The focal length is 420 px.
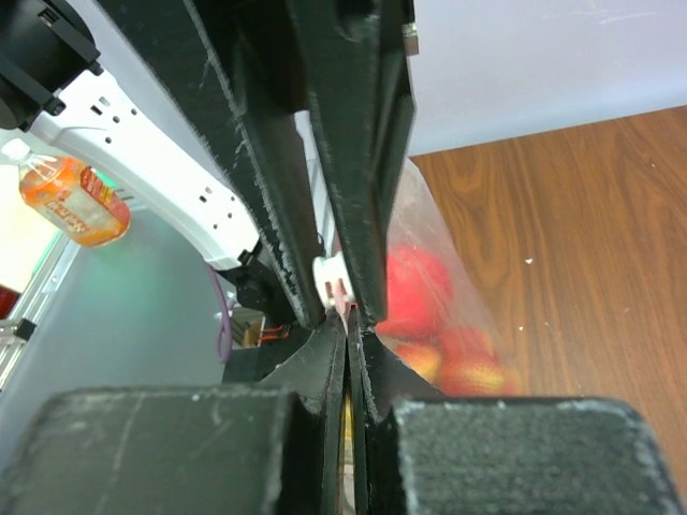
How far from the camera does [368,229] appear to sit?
10.9cm

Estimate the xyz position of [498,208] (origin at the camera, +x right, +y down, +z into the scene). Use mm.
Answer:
(190, -72, 546)

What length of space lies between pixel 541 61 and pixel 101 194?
71.2cm

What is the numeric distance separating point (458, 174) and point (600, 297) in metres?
0.256

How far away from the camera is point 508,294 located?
18.61 inches

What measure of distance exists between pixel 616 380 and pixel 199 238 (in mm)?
413

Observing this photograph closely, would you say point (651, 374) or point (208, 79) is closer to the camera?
point (208, 79)

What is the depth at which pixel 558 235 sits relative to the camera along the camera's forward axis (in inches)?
19.55

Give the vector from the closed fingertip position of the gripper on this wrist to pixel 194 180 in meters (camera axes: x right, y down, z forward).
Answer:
(-0.141, -0.094, 0.233)

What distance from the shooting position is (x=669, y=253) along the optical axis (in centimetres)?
44.3

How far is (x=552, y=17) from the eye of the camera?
1.691 ft

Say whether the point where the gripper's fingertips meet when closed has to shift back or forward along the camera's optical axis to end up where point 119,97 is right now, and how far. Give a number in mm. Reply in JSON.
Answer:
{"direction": "forward", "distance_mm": 194}

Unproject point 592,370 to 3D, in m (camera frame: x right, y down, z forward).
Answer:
(0.229, 0.102, 0.400)

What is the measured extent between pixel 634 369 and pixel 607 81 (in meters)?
0.408

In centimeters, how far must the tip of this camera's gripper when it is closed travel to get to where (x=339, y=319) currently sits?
2.5

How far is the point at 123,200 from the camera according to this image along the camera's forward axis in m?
0.826

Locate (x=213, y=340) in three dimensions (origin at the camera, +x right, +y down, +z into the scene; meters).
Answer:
(-0.184, 0.101, 0.558)

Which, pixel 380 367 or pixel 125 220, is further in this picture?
pixel 125 220

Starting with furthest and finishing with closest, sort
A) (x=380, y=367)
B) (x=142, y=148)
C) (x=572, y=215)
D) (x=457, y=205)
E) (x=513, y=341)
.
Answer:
(x=457, y=205) → (x=572, y=215) → (x=513, y=341) → (x=142, y=148) → (x=380, y=367)

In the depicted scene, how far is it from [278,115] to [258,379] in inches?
16.92

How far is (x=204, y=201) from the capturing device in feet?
1.281

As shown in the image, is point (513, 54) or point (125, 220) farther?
point (125, 220)

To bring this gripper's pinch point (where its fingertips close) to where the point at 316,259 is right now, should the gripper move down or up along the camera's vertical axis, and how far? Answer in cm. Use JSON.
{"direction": "up", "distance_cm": 1.9}

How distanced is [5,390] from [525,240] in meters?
0.768

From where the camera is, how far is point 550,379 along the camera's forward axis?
0.407 meters

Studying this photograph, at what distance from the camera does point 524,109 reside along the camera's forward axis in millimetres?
618

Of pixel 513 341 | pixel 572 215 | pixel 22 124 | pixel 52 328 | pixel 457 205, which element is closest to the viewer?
pixel 22 124
